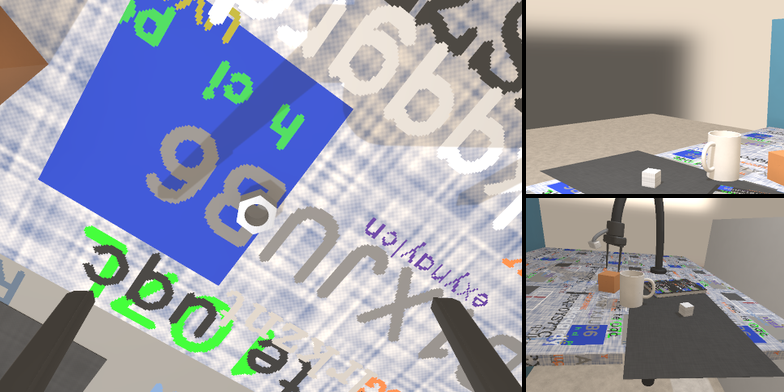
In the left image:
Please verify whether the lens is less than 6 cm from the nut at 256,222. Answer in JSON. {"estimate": false}
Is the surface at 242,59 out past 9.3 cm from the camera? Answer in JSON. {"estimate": true}
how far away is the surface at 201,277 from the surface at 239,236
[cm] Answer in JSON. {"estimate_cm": 2.3}
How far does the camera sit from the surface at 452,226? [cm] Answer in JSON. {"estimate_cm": 14.6}
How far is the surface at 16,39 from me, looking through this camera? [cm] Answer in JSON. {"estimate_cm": 12.0}
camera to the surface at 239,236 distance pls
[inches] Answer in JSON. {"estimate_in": 5.9}
